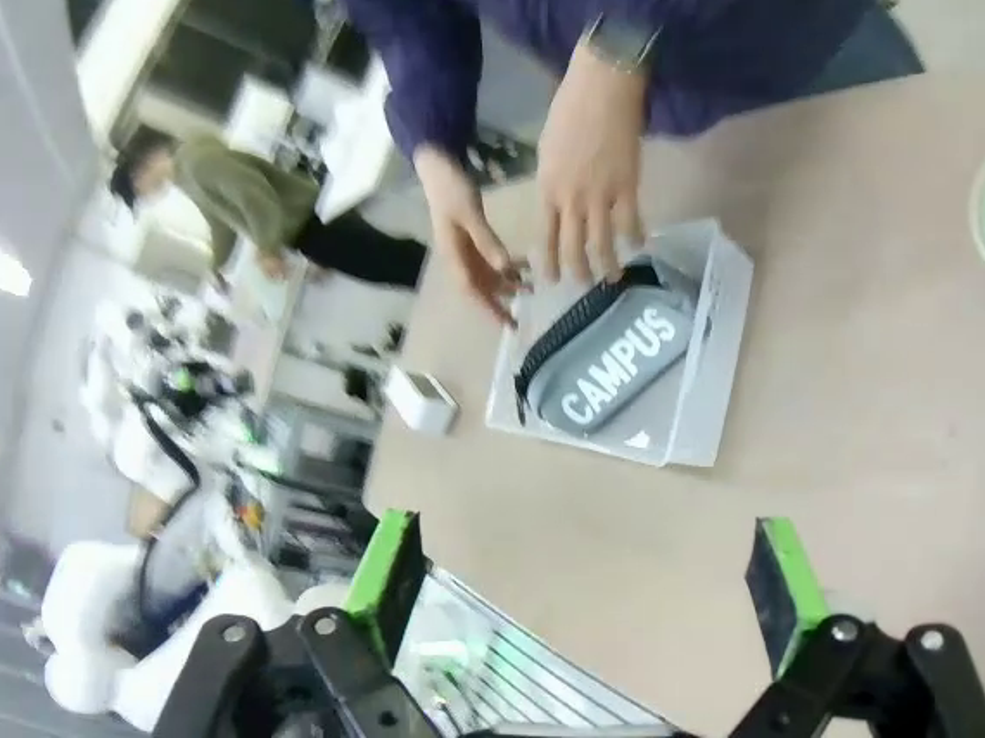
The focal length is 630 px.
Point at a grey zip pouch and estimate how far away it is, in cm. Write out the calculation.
Location: (626, 330)
Endpoints: (569, 308), (642, 391)
Apparent size = sqrt((642 - 569)**2 + (391 - 308)**2) = 111 px
True size ~ 9.7 cm
Distance = focal length * true size / apparent size = 630 * 9.7 / 111 = 55.1 cm
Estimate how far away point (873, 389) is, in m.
0.395
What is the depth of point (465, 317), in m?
0.885
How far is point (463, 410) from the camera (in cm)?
83.0
